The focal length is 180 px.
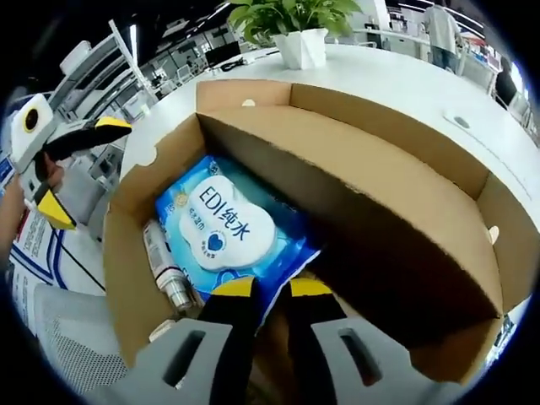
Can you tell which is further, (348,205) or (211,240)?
(211,240)

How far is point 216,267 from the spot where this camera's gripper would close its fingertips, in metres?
0.055

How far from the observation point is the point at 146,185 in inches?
6.82

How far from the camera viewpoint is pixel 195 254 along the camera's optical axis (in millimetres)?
142

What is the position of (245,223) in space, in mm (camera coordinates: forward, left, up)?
(143, 20, -19)

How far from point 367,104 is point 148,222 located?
301 mm

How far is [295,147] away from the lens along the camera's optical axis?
92mm

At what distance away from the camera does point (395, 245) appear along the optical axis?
2.43 inches

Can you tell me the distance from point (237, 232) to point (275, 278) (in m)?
0.050

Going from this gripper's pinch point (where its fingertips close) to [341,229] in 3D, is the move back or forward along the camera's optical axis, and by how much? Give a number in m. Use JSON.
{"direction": "back", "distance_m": 0.035}

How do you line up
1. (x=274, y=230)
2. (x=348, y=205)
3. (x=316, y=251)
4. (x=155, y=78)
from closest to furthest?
(x=348, y=205)
(x=316, y=251)
(x=274, y=230)
(x=155, y=78)

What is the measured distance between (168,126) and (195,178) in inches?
17.11

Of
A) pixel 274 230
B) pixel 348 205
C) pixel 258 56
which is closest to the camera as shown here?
pixel 348 205

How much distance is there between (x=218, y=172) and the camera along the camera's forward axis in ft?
0.628

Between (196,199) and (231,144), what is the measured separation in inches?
2.82

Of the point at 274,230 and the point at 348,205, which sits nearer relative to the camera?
the point at 348,205

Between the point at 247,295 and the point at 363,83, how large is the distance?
43.0 centimetres

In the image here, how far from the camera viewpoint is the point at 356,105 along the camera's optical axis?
0.176 meters

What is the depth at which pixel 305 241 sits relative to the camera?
11.7 centimetres

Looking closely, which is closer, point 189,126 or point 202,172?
point 189,126

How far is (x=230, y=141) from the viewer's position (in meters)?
0.145

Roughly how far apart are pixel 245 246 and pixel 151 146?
0.500 m

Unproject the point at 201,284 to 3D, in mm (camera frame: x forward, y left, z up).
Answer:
(128, 58, -71)

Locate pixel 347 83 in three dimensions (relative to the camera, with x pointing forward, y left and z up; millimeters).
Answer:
(308, -170, 261)

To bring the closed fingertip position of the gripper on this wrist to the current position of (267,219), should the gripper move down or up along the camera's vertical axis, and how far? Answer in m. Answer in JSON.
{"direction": "up", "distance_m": 0.039}

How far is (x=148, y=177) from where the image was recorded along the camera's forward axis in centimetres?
17.1

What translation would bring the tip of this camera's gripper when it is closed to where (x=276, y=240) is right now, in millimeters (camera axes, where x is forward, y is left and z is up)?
(2, 7, 25)
